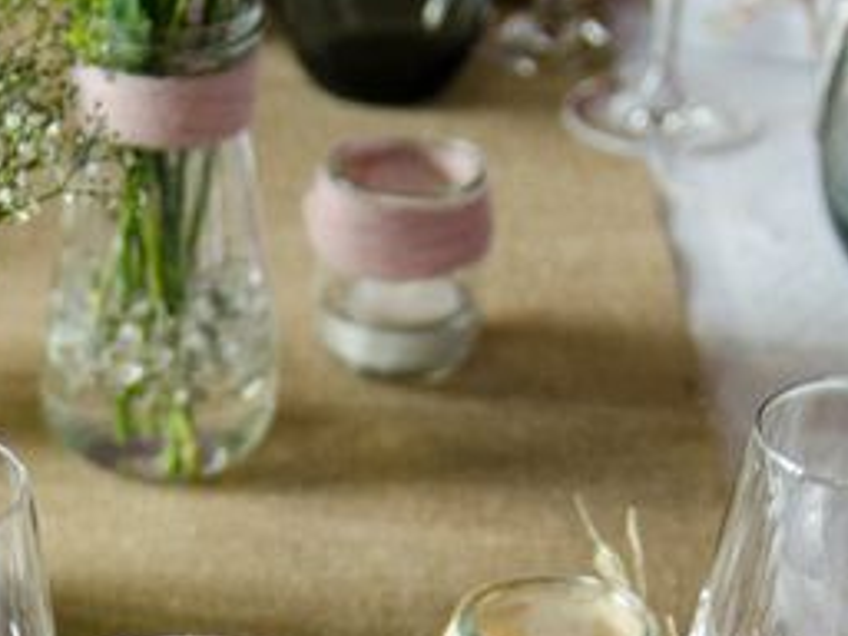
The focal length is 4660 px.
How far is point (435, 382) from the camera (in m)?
1.570
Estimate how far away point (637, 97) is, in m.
1.760
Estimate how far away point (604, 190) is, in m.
1.708
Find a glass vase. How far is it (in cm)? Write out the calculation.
Location: (167, 266)
Edge pixels: (150, 478), (187, 28)
Size in pixels = √((187 − 150)² + (478 − 28)²) = 452 px
Real size ≈ 14.5 cm
Depth = focal length × real size / size in pixels = 4660 × 14.5 / 452 = 149.5 cm
